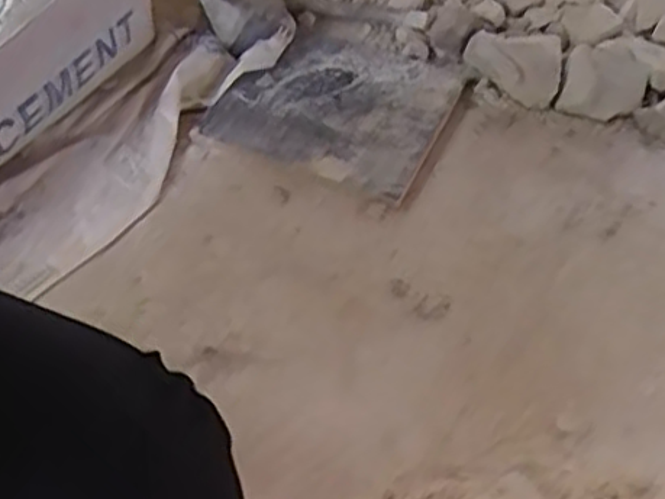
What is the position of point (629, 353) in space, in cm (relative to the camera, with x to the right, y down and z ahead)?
(28.4, 9.9, 84.1)

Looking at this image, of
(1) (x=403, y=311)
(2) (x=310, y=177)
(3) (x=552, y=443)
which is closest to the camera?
(3) (x=552, y=443)

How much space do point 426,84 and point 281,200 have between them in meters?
0.251

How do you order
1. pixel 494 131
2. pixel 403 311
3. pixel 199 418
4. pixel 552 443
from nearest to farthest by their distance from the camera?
pixel 199 418 < pixel 552 443 < pixel 403 311 < pixel 494 131

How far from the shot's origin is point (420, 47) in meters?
1.065

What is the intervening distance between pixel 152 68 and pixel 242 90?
0.413ft

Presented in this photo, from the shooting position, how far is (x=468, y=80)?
1.048 meters

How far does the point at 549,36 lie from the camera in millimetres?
1054

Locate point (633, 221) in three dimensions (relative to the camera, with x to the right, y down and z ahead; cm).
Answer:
(32.6, -3.1, 94.6)

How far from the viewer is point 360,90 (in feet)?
3.302

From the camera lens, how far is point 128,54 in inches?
41.65

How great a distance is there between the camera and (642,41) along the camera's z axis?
1087 mm

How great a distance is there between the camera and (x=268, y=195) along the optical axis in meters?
0.915

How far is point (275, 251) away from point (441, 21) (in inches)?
15.73

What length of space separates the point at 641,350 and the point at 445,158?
30.5cm

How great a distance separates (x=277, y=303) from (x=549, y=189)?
352 millimetres

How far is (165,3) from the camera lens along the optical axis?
3.526 ft

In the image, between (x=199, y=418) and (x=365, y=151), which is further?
(x=365, y=151)

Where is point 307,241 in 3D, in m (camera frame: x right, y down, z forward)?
(-0.025, -0.008, 0.884)

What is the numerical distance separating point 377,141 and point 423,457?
366 mm

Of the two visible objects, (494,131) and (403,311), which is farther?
(494,131)

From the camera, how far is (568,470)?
73.1 centimetres

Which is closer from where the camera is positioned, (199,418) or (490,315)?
(199,418)
